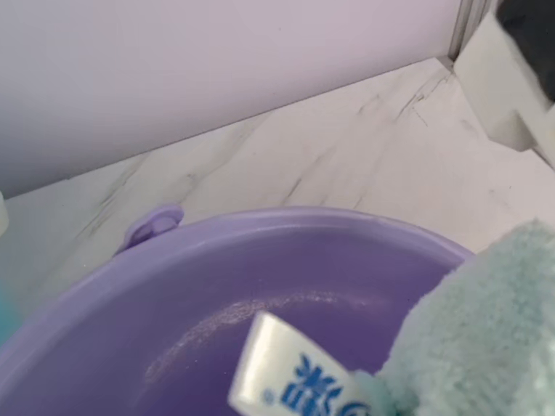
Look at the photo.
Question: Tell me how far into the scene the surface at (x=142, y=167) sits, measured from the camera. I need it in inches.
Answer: It's about 23.1 inches away.

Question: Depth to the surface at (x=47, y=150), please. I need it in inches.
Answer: Estimated at 22.1 inches.

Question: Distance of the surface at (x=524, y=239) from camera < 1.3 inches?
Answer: No.

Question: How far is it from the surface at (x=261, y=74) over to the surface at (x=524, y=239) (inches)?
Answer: About 22.6 inches apart.

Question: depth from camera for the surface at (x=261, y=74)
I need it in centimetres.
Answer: Looks like 62.2 centimetres.

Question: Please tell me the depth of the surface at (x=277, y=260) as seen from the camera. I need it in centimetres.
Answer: Depth: 19.3 centimetres.

